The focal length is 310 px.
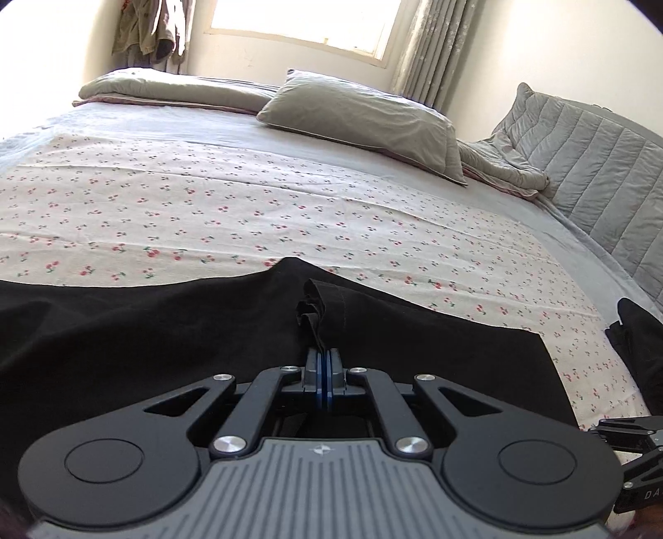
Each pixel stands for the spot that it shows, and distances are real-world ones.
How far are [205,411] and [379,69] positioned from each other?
254.5 centimetres

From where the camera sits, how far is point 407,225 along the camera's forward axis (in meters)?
0.460

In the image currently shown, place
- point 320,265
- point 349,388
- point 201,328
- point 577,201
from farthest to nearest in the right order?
point 577,201 → point 320,265 → point 201,328 → point 349,388

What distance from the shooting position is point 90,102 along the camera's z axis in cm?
72.9

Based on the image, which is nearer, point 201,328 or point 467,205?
point 201,328

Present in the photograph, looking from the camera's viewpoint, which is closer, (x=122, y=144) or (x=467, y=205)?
(x=122, y=144)

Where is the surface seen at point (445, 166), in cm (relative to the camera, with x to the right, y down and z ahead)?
(37.0, -34.9, 81.9)

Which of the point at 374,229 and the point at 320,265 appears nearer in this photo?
the point at 320,265

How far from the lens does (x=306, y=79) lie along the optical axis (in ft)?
2.739

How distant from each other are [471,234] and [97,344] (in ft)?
1.829

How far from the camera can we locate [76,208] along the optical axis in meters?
0.287

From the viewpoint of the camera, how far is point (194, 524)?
37 millimetres

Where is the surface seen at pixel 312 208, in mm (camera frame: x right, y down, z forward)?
(-12, -104, 422)

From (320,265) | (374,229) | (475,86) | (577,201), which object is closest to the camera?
(320,265)

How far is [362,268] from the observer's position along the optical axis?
33.3 centimetres

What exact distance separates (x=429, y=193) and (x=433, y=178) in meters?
0.158

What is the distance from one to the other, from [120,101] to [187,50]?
133.2 centimetres

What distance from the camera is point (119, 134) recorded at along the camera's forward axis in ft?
1.703

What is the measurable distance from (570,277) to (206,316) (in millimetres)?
709

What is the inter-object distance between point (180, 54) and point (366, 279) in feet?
7.303

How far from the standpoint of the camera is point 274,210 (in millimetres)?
394

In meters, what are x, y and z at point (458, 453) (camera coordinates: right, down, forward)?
(0.030, 0.036, 0.054)

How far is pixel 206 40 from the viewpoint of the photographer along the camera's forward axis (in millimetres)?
1624
